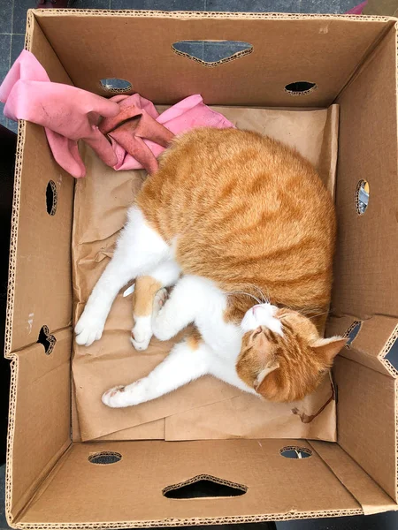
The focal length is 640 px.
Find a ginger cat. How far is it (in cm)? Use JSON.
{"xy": [226, 266], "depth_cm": 80.1}
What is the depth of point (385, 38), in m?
0.76
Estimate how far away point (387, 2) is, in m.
0.91
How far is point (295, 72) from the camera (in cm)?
84.3
